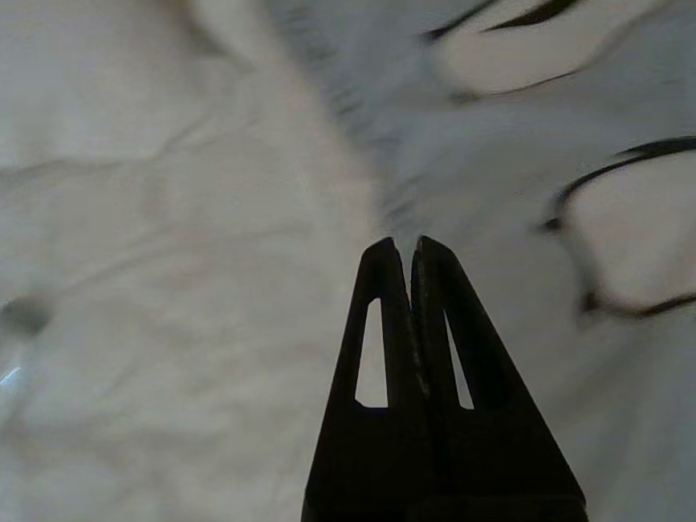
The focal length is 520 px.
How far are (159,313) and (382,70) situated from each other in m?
0.285

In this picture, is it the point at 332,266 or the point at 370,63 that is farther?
the point at 332,266

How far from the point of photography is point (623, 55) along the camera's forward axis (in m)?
0.223

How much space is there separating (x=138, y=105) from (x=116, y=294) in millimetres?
202

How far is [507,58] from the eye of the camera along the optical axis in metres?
0.244

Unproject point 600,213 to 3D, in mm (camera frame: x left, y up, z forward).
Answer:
(-102, 19, 203)

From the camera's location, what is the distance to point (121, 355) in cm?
43.3

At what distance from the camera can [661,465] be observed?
0.595ft

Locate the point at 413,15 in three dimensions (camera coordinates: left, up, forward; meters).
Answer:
(-0.037, 0.134, 0.284)

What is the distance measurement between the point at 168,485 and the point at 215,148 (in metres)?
0.334

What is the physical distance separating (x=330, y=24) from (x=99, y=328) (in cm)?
31.1

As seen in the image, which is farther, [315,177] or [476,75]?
[315,177]

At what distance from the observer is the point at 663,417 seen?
183 millimetres

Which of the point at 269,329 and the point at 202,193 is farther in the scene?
the point at 202,193

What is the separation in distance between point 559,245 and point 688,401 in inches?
2.95

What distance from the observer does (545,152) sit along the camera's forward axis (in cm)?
22.0

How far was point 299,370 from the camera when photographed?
0.406 meters

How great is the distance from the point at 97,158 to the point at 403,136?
397mm

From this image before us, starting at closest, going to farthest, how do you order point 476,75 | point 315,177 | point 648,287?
point 648,287, point 476,75, point 315,177

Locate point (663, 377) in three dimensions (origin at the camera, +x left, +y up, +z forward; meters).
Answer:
(-0.119, -0.044, 0.186)

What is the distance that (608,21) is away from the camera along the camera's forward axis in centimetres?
22.8

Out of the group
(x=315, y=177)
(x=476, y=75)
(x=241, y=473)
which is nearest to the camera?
(x=476, y=75)

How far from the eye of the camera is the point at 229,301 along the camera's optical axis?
0.449 metres
